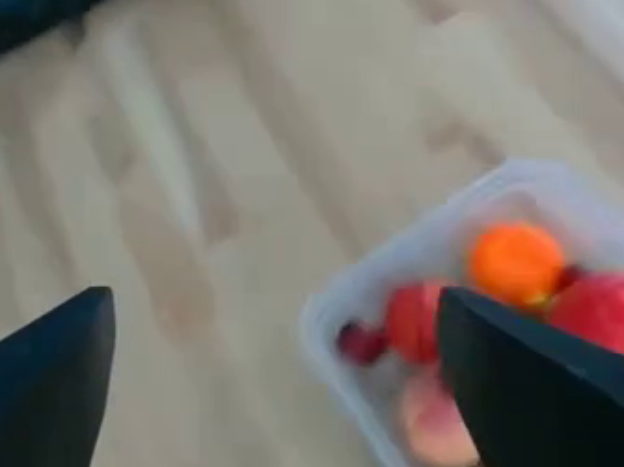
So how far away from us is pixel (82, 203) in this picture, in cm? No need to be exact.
46 centimeters.
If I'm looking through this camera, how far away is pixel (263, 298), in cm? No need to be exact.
41 centimeters.
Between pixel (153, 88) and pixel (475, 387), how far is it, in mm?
447 millimeters.
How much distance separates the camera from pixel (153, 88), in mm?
492 millimeters.
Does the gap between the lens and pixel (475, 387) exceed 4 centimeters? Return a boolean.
True
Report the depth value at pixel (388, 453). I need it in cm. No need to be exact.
36 centimeters.
